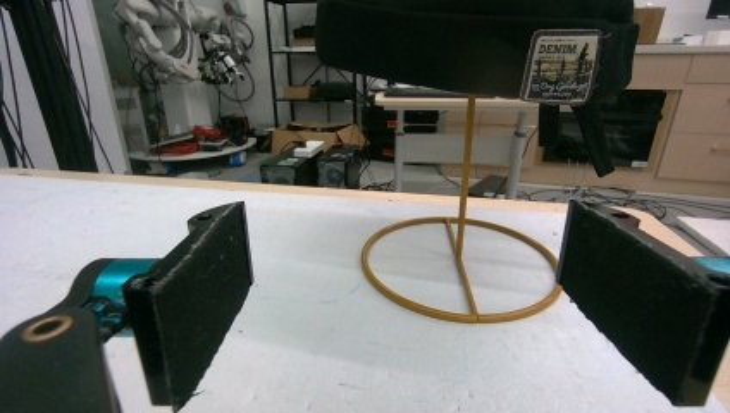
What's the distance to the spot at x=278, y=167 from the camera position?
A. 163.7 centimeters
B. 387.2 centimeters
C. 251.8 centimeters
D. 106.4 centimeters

A.

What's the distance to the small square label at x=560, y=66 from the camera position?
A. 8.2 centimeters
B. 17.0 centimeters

B.

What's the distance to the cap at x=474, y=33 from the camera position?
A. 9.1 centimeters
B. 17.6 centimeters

B.

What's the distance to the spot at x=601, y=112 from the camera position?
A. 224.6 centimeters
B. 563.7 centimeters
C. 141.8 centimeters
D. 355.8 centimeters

A.

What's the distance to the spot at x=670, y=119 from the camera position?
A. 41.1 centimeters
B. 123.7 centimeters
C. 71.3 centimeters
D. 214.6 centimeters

D.

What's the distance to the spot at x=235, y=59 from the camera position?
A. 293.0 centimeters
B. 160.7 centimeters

A.

